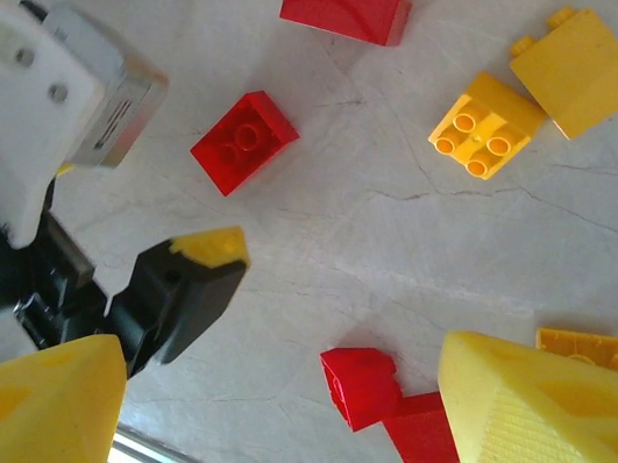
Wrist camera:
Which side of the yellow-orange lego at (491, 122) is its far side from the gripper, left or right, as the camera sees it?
right
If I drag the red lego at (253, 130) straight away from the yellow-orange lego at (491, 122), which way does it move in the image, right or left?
left
